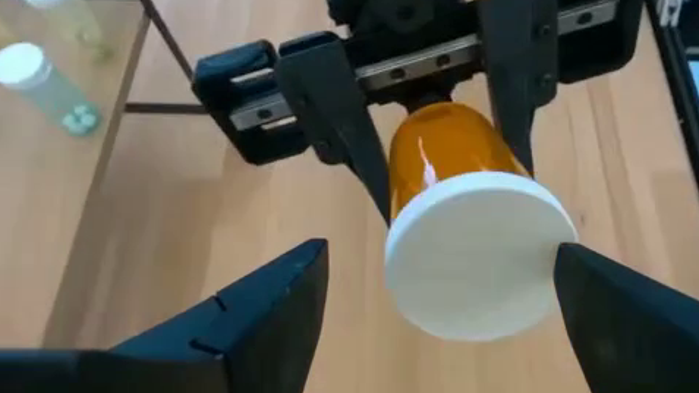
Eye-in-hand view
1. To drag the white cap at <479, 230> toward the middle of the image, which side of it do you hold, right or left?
left
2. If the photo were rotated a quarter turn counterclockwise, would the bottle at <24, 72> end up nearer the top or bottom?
bottom
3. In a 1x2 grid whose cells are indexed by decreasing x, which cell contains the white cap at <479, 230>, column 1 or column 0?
column 0
